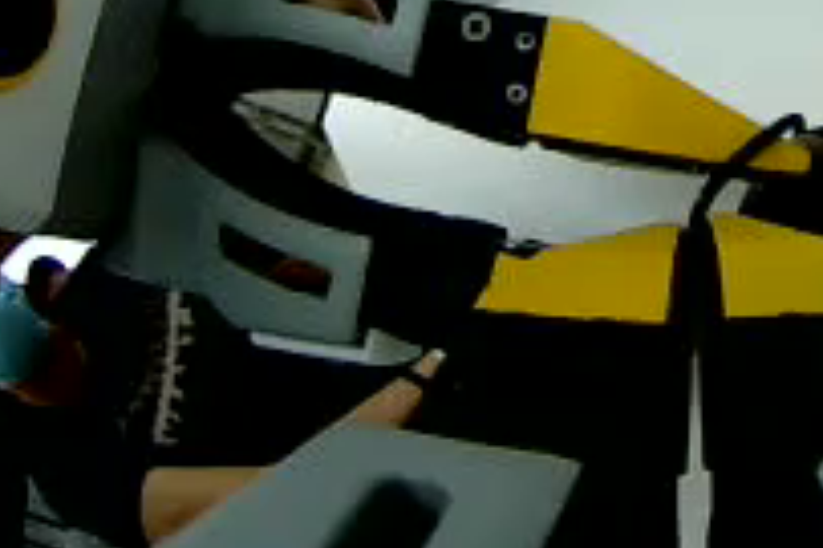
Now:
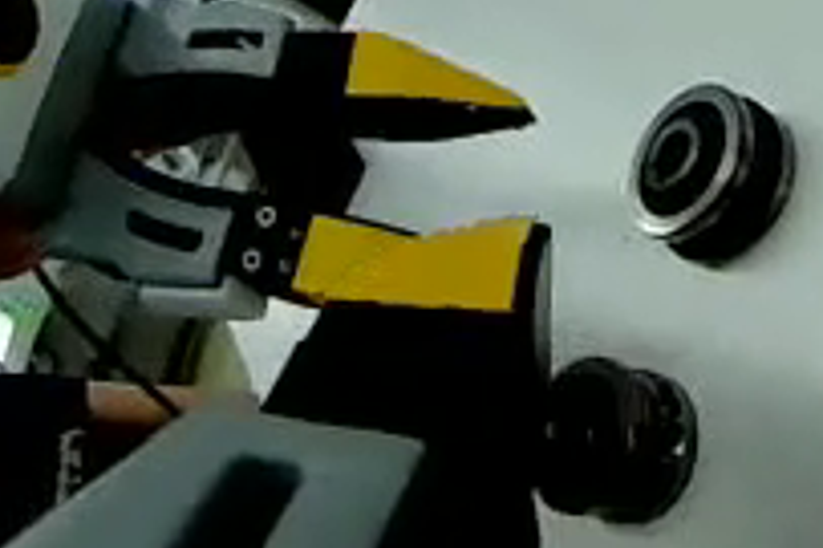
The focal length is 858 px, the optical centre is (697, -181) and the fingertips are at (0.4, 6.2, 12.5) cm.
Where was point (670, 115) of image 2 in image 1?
out of view
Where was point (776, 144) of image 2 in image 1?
out of view
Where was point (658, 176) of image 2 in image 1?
out of view
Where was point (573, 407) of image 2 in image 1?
[812, 195]
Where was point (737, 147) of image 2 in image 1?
out of view
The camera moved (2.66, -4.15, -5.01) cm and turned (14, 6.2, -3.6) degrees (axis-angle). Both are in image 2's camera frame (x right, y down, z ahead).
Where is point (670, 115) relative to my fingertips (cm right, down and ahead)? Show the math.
Same point in image 1: out of view, so can't triangulate
Depth by eye ≈ 20.7 cm
Right of the camera ≈ -0.7 cm
Down from the camera ≈ 7.5 cm
From the fingertips = (right, down, depth) - fingertips = (-0.7, 7.5, 20.7) - (0.4, 6.2, 12.5) = (-1.1, 1.3, 8.2) cm
Between the fingers? no
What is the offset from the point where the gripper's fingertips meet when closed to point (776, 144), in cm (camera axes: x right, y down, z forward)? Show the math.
Same point in image 1: out of view, so can't triangulate
Depth by eye ≈ 19.0 cm
Right of the camera ≈ 1.8 cm
Down from the camera ≈ 7.6 cm
From the fingertips = (right, down, depth) - fingertips = (1.8, 7.6, 19.0) - (0.4, 6.2, 12.5) = (1.4, 1.4, 6.5) cm
Between the fingers? no
